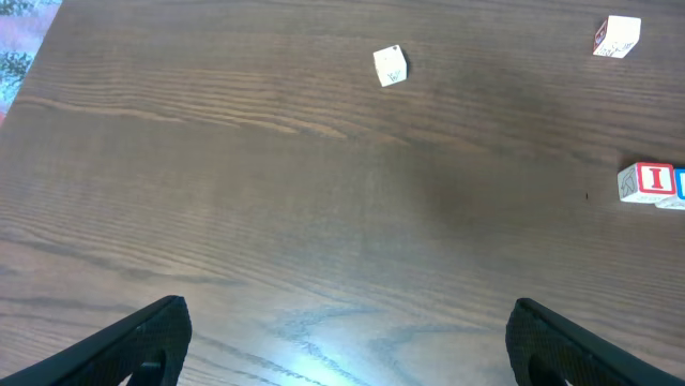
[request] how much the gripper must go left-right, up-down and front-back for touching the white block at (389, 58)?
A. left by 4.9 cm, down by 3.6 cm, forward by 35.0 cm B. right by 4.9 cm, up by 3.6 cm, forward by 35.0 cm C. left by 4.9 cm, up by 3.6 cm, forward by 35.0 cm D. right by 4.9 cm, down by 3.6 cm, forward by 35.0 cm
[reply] B. right by 4.9 cm, up by 3.6 cm, forward by 35.0 cm
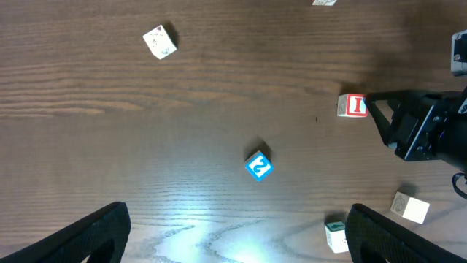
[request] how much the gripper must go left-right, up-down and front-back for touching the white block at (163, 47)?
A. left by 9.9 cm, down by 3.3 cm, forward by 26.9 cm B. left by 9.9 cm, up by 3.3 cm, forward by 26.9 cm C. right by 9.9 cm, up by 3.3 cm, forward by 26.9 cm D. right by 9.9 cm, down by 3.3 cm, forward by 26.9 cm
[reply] B. left by 9.9 cm, up by 3.3 cm, forward by 26.9 cm
